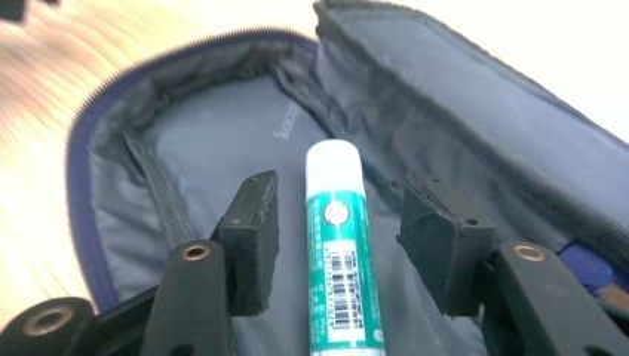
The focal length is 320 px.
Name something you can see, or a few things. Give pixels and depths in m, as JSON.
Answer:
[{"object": "pouch", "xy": [201, 149], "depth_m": 0.169}, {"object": "glue stick", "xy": [337, 245], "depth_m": 0.116}]

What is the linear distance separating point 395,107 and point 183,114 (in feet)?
0.38

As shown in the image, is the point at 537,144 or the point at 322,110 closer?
the point at 537,144

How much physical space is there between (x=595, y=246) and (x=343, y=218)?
8.1cm

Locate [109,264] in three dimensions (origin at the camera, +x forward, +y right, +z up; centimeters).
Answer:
(11.4, -7.3, -3.1)

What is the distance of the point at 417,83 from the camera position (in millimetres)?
147

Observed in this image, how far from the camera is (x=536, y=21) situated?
24.8cm

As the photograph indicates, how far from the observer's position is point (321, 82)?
7.36 inches

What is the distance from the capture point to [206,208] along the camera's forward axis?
0.492 ft

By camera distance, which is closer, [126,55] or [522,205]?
[522,205]

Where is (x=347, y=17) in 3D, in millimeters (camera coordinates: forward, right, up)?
(191, 20, 96)

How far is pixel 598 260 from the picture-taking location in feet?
0.33

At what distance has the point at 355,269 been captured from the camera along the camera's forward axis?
0.369 ft

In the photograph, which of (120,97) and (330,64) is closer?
(120,97)

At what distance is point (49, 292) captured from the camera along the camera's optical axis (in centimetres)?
13.9

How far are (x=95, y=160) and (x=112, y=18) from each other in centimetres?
18.4

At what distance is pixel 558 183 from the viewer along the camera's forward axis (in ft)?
0.36

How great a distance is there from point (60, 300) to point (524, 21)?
1.040 ft
